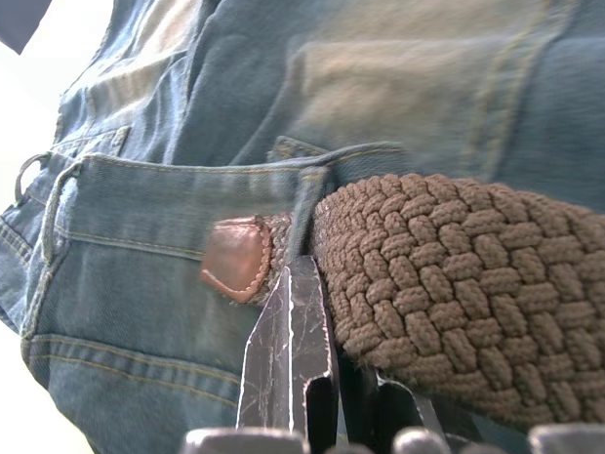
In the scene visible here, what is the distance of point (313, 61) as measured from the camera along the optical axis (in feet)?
0.607

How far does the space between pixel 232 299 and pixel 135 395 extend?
0.056 m

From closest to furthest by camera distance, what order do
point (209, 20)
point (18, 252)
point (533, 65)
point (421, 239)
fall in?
point (421, 239) → point (533, 65) → point (209, 20) → point (18, 252)

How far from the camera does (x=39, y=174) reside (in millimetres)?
319

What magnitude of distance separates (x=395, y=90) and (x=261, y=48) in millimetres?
94

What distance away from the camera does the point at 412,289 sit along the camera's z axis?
62 millimetres

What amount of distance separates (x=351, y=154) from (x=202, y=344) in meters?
0.088

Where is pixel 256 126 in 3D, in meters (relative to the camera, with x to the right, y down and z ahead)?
(-0.022, -0.048, 0.182)

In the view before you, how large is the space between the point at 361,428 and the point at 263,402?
0.055ft

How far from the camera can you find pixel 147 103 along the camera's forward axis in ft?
0.908

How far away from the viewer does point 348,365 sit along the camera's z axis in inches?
2.57

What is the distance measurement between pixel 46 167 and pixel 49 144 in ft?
0.302

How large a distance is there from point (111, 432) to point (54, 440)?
0.230 ft

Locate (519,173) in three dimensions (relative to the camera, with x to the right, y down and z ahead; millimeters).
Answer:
(63, -15, 109)

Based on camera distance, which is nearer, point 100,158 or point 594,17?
point 594,17

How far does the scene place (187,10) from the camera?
312 millimetres

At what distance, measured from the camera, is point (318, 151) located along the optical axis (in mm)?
153

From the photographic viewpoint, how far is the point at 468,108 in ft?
0.402

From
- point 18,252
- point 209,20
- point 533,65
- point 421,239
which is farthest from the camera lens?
point 18,252

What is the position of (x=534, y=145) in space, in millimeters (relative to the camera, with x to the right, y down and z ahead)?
(66, -23, 108)

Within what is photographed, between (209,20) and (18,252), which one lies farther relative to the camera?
(18,252)

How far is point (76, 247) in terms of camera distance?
184 millimetres

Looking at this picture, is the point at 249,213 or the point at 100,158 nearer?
the point at 249,213
